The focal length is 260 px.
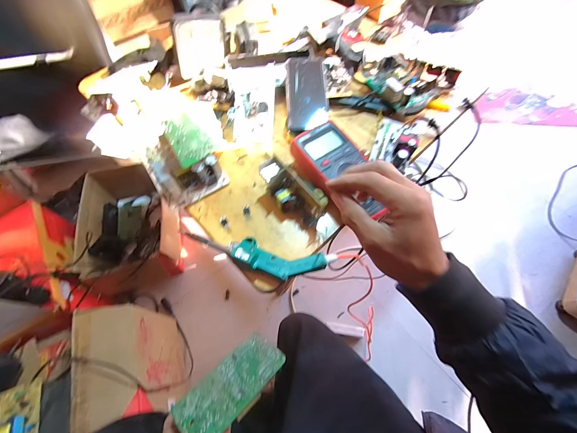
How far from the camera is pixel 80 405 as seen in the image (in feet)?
1.545

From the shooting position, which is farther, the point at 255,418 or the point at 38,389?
the point at 255,418

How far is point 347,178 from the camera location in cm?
26.5

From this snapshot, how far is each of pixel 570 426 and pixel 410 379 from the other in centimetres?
63.2

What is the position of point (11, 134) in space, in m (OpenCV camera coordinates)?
(-0.887, -0.264, 0.843)

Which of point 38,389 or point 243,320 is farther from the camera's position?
point 243,320

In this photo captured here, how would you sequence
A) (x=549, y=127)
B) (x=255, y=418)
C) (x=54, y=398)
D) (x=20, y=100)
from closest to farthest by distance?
1. (x=54, y=398)
2. (x=255, y=418)
3. (x=20, y=100)
4. (x=549, y=127)

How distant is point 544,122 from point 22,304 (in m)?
1.975

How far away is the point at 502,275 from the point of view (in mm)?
844

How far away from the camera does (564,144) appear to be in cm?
116.1

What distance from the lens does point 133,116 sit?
0.519 metres

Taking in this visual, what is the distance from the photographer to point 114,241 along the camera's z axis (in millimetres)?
914

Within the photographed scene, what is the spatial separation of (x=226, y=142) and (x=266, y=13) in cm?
43.5

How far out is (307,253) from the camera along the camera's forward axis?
0.395 meters

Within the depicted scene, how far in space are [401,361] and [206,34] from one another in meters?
0.974

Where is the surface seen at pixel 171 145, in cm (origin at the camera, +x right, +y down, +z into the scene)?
(-16.5, -10.0, 37.1)

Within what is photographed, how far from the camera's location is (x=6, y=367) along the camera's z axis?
517 millimetres

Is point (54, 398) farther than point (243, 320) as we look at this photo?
No

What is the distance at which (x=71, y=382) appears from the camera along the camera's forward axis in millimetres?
476

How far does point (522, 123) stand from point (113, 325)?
172.4cm

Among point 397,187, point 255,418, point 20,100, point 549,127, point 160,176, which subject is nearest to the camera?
point 397,187

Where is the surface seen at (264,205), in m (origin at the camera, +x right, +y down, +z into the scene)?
(-0.039, -0.018, 0.435)

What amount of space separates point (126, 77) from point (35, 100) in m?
0.591
